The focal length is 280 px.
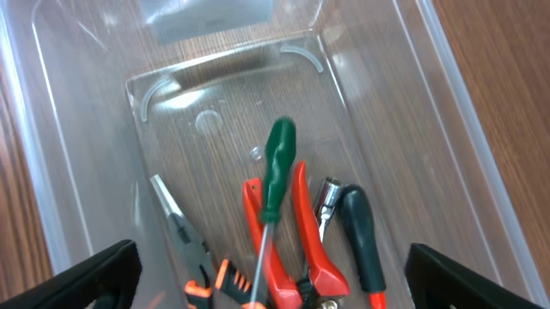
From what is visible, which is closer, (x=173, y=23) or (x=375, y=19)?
(x=173, y=23)

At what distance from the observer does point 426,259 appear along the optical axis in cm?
8.3

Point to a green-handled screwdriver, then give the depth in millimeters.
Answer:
(277, 172), 183 millimeters

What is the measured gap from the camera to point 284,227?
0.205 metres

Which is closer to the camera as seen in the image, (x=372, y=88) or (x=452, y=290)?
(x=452, y=290)

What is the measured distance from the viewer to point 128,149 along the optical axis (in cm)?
20.3

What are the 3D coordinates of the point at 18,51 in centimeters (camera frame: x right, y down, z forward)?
(-18.4, -7.4, 20.0)

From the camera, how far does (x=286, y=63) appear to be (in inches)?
8.88

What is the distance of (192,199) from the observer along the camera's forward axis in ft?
0.669

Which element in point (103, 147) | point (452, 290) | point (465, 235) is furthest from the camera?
point (465, 235)

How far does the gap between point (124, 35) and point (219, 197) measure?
145mm

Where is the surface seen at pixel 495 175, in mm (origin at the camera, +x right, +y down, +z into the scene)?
(192, 19, 237)

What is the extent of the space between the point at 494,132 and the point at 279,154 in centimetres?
19.9

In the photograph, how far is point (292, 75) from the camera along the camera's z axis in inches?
8.86

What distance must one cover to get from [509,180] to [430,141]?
7.8 cm

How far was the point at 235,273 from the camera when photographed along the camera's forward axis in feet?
0.604

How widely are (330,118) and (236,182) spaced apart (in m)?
0.090

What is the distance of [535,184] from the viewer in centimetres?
24.1
